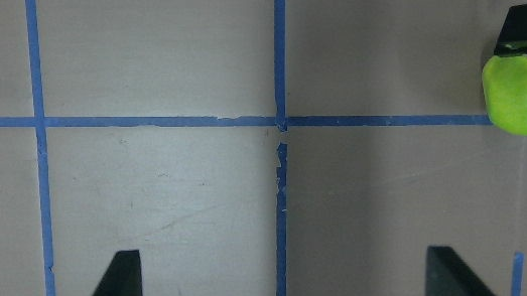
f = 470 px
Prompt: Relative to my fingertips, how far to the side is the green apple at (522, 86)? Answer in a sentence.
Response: In the left-right direction, the green apple at (522, 86) is displaced from the claw by 21.7 centimeters right.

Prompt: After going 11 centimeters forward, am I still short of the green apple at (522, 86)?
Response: Yes.

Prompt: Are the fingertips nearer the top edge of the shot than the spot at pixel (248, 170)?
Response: No.

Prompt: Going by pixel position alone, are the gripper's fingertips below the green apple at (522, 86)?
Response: Yes.

